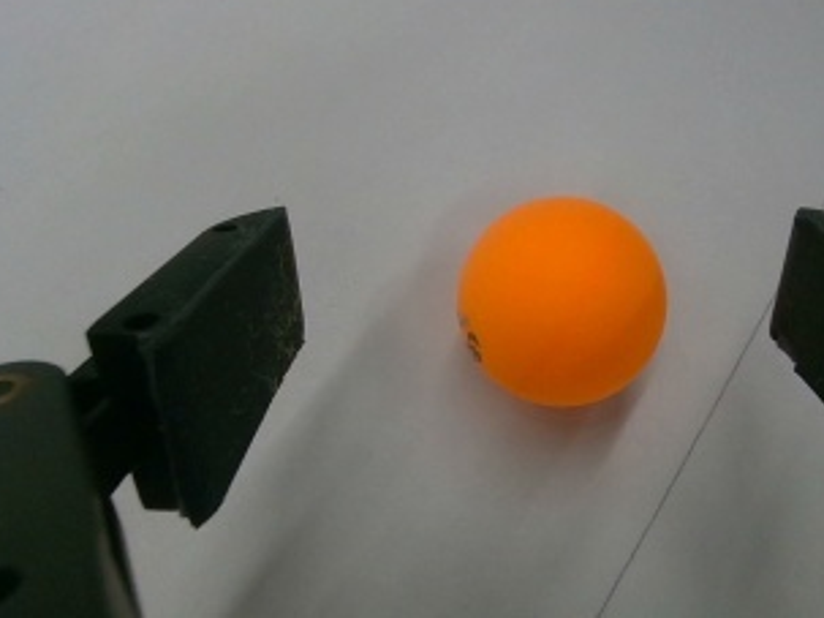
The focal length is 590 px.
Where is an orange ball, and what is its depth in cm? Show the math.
Pixel: (561, 309)
Endpoints: (460, 302), (664, 302)
Size in pixels = 664 - 460 = 204 px
True size ≈ 3.6 cm
Distance = focal length * true size / size in pixels = 590 * 3.6 / 204 = 10.4 cm
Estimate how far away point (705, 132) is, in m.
0.162
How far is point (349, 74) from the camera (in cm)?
15.6
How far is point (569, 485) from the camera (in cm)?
12.0
